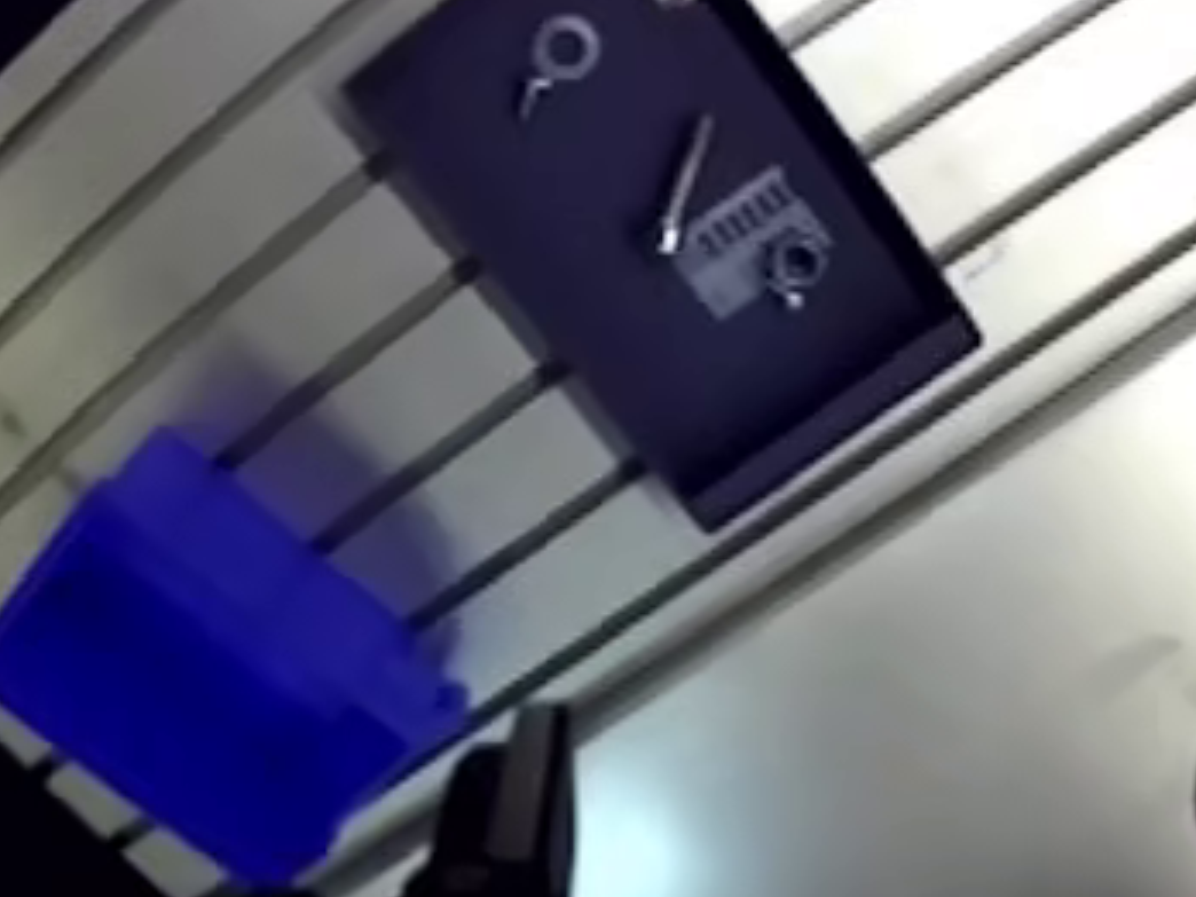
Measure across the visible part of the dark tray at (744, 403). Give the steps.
Actual size: about 13.2 cm
Edge pixels: (515, 321), (814, 94)
Apparent size = sqrt((814 - 515)^2 + (321 - 94)^2) = 375 px
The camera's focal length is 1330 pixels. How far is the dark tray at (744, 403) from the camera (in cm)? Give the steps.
Depth = focal length * actual size / apparent size = 1330 * 13.2 / 375 = 46.8 cm
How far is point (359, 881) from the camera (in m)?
0.579
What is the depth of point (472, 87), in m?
0.433
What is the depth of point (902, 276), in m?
0.471
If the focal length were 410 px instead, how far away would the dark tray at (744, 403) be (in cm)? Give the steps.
Depth = focal length * actual size / apparent size = 410 * 13.2 / 375 = 14.4 cm
